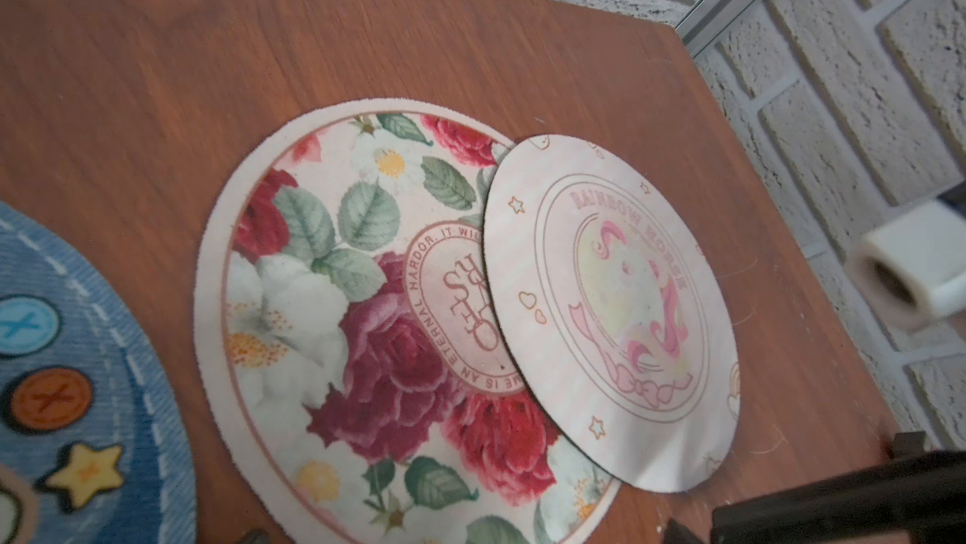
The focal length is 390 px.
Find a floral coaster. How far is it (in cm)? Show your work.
Position in the image: (401, 454)
Opposite edges: (214, 415), (496, 325)
Apparent size = √((496 − 214)² + (415 − 325)²) = 296 px
True size ≈ 9.5 cm
Distance = focal length × true size / apparent size = 390 × 9.5 / 296 = 12.5 cm
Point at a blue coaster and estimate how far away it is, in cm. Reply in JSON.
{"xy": [54, 464], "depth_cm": 8.4}
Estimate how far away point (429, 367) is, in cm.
13.7
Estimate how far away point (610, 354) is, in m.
0.183
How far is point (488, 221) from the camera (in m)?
0.172
